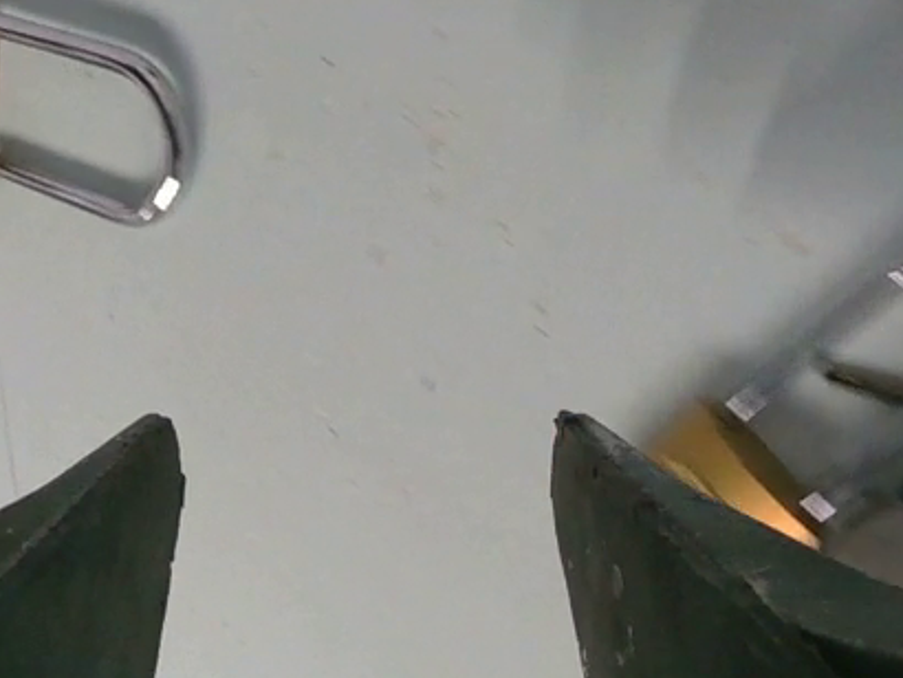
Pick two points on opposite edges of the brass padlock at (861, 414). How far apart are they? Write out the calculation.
Real size ≈ 2.5 cm
Edge pixels: (798, 338), (898, 459)
Apparent size = √((898 - 798)² + (459 - 338)²) = 157 px
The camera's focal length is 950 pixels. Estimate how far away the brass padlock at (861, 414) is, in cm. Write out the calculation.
Depth = focal length · real size / apparent size = 950 · 2.5 / 157 = 15.1 cm
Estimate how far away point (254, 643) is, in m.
0.261
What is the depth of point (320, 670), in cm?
24.9
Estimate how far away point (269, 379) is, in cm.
23.9
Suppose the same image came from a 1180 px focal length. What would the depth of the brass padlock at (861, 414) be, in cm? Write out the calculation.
Depth = focal length · real size / apparent size = 1180 · 2.5 / 157 = 18.8 cm
